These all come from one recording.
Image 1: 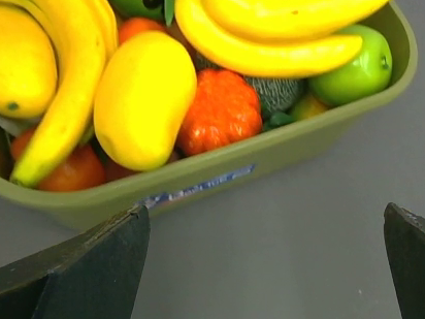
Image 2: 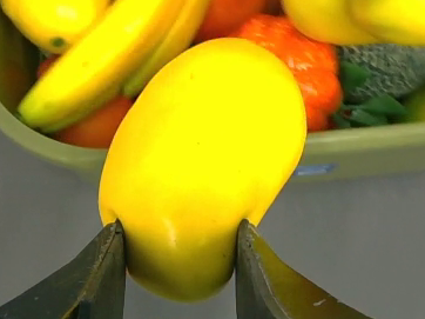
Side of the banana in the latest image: left.
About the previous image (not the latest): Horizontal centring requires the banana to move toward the left.
